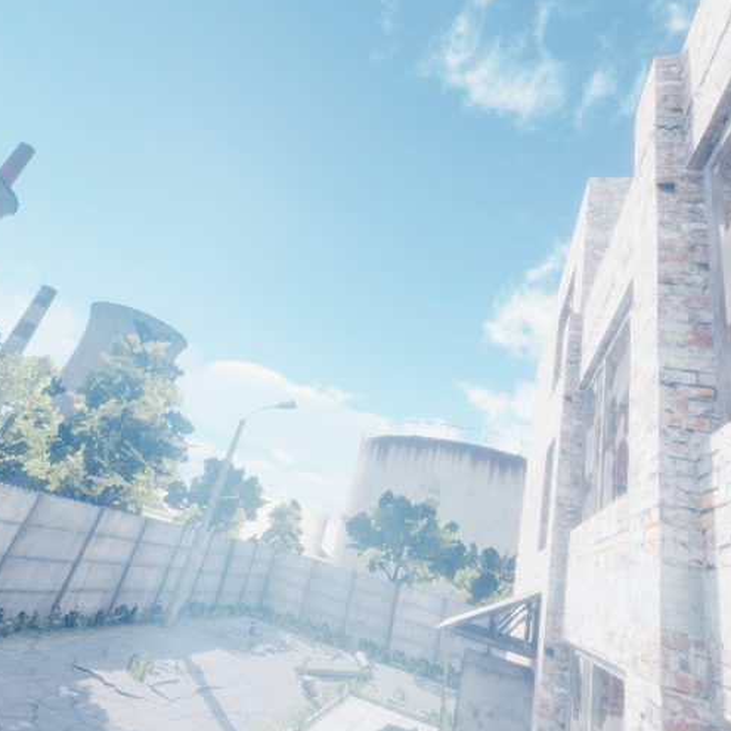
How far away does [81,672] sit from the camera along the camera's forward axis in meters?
12.6

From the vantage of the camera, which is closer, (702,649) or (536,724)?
(702,649)

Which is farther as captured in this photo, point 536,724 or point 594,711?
point 536,724

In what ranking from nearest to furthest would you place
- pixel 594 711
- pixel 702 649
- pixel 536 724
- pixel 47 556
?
pixel 702 649
pixel 594 711
pixel 536 724
pixel 47 556

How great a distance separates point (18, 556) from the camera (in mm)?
14450

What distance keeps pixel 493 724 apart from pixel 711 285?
709 centimetres

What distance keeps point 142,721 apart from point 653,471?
12676 mm

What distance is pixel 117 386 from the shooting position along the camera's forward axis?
768 inches

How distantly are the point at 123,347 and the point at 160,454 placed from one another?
5.80m

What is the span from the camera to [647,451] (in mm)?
3052

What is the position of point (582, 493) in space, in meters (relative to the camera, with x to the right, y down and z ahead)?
(3.08, 1.80, 6.88)

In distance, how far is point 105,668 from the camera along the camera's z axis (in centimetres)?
1319

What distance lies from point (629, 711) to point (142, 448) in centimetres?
2069

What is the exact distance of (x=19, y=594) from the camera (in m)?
14.8

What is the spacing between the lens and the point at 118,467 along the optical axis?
19.8 metres

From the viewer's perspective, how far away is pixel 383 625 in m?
29.9

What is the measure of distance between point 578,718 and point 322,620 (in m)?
28.0

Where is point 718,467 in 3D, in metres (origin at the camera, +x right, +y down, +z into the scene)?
(1.84, 0.52, 2.53)

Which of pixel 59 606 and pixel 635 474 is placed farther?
pixel 59 606

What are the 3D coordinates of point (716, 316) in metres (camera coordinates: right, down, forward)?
(2.24, -0.32, 3.05)

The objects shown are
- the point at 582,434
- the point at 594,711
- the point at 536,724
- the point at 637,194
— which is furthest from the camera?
the point at 582,434

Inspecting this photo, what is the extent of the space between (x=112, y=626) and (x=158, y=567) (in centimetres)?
358

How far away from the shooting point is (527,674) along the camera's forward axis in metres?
9.36
